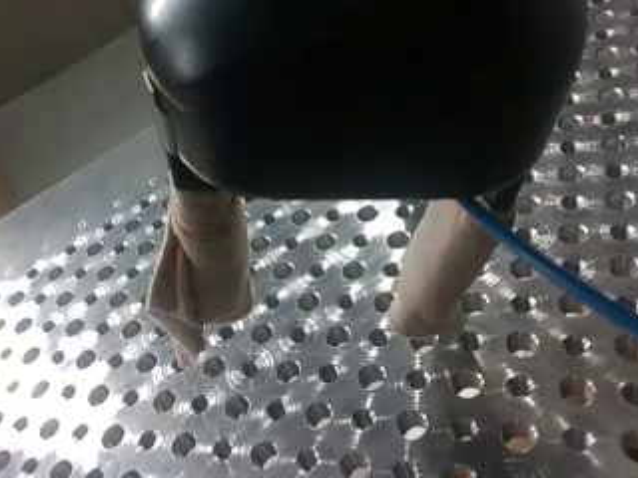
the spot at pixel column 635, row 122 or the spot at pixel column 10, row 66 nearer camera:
the spot at pixel column 635, row 122
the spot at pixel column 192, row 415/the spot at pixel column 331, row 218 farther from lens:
the spot at pixel column 331, row 218
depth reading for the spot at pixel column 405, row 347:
18.9 cm
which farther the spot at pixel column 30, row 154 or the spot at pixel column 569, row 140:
the spot at pixel column 30, row 154
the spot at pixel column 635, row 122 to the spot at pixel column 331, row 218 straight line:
11.4 cm
